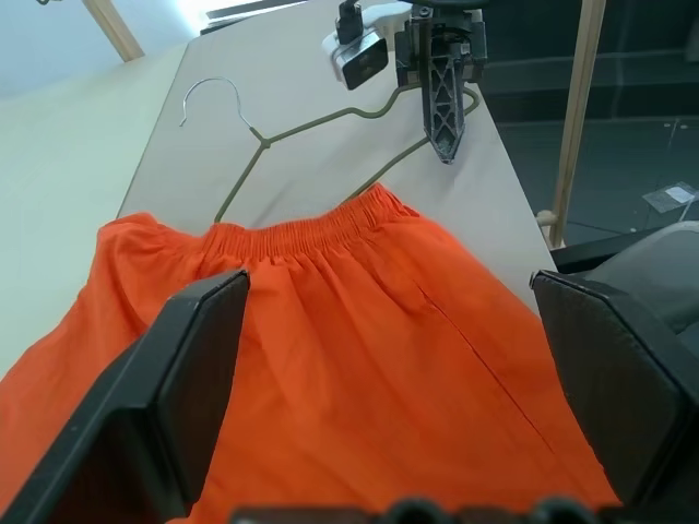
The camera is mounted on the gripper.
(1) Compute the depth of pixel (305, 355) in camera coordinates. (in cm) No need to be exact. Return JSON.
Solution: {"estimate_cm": 25}
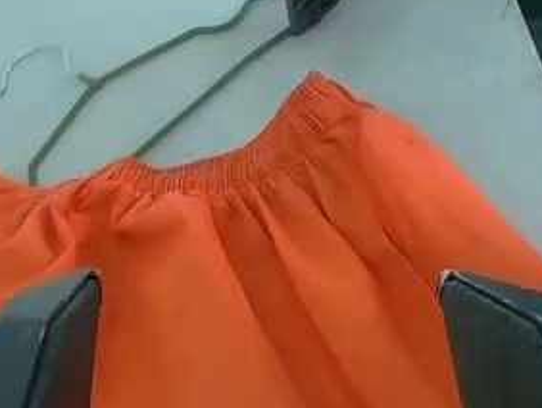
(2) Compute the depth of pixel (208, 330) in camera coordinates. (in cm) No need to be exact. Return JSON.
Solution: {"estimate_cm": 28}
